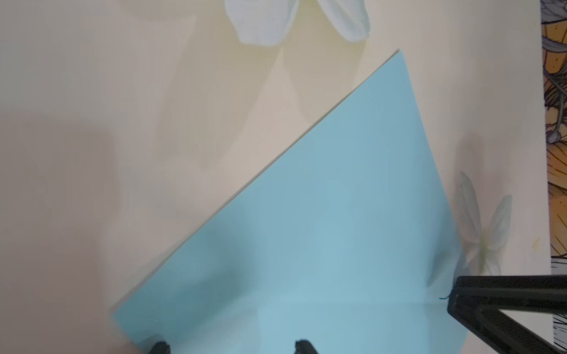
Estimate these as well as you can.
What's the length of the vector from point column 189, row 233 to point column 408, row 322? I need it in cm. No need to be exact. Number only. 15
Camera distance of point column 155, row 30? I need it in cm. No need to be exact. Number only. 9
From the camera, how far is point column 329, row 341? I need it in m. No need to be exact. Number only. 0.14
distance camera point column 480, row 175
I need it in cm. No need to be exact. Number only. 26
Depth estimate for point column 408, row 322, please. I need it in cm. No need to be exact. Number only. 19
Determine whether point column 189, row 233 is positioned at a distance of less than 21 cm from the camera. Yes.
